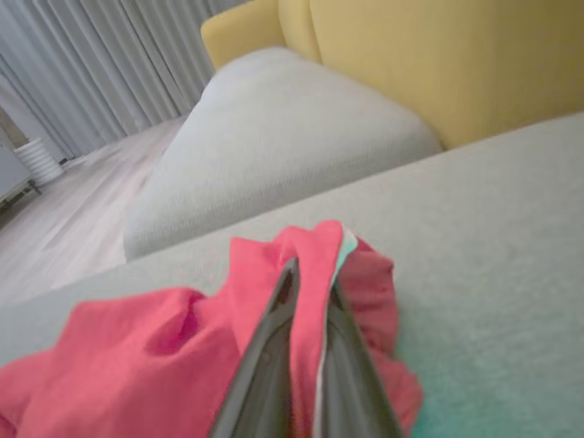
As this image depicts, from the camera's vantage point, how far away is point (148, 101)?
10.693ft

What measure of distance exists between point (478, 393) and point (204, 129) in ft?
2.393

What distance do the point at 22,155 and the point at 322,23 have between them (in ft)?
9.149

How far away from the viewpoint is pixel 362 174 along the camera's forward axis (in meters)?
0.445

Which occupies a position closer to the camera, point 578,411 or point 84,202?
point 578,411

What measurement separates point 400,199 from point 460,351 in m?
0.143

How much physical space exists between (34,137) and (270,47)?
8.334 ft

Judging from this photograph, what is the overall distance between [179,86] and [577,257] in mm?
3616

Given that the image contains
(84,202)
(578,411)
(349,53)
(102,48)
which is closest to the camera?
(578,411)

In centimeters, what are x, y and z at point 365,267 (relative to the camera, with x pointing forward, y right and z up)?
(13.3, 3.3, -2.2)

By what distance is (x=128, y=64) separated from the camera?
3.072 meters

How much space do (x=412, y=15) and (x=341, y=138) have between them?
8.88 inches

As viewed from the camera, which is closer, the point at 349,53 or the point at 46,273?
the point at 349,53

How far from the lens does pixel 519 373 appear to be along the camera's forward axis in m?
0.116

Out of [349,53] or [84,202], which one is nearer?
[349,53]

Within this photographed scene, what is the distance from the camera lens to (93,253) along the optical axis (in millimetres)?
1281

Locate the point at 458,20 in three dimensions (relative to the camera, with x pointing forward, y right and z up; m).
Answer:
(0.384, 0.211, 0.251)

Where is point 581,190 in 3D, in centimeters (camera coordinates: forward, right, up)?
(19.2, 19.6, 2.0)

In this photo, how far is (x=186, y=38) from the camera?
3.040 m

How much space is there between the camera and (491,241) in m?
0.179

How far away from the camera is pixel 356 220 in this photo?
24.6 centimetres

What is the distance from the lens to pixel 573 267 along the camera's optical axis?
5.76 inches

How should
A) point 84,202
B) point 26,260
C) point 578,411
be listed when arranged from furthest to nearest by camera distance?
point 84,202 > point 26,260 > point 578,411
